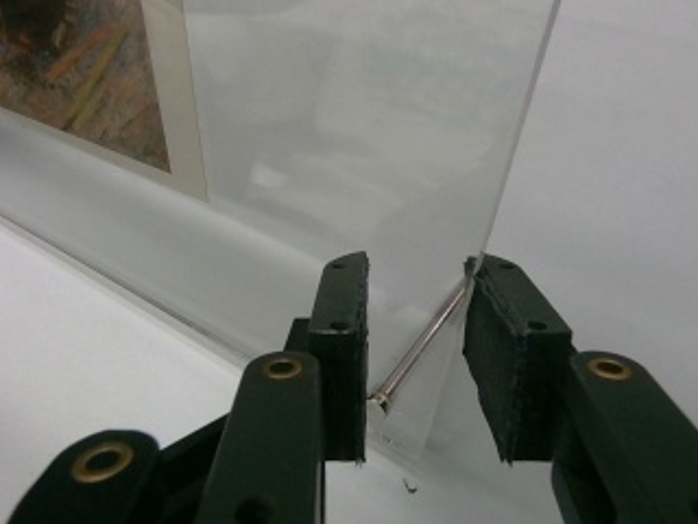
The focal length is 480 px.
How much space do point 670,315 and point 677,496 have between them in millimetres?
133

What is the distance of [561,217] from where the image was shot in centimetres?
18.6

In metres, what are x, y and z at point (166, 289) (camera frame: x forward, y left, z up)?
(0.185, 0.069, -0.010)

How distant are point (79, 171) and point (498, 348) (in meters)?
0.22

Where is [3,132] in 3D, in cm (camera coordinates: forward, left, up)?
(25.9, 18.1, 6.8)

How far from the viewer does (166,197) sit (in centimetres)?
21.6

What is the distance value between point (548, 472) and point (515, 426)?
7.0 centimetres

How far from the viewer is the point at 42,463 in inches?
5.87

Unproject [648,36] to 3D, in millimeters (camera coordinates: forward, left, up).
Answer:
(257, -170, 128)

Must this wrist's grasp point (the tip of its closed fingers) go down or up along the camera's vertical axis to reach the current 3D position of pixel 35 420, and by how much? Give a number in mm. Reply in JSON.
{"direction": "down", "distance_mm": 45}

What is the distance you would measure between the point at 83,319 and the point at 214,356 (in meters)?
0.06

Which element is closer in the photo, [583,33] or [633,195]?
[633,195]

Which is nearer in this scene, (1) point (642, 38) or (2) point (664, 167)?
(2) point (664, 167)

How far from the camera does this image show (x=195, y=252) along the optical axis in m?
0.20

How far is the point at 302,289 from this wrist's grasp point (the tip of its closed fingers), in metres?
0.08

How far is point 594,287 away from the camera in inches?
6.52

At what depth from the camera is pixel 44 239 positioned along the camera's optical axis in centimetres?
20.8

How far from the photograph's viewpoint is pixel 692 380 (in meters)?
0.14

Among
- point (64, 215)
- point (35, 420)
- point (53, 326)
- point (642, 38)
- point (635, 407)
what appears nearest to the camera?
point (635, 407)

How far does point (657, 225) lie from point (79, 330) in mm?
223

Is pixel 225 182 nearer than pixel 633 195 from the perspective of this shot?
No

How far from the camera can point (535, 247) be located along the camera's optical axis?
179 millimetres

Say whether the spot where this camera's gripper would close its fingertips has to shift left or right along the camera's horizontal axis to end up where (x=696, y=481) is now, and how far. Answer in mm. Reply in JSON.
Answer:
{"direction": "right", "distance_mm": 22}

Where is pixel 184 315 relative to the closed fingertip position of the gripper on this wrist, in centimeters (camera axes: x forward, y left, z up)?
(6.5, 7.6, -1.3)

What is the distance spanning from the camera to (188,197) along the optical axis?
0.707 ft

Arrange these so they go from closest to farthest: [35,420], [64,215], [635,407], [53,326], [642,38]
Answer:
[635,407] < [35,420] < [53,326] < [64,215] < [642,38]

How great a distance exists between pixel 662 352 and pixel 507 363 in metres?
0.10
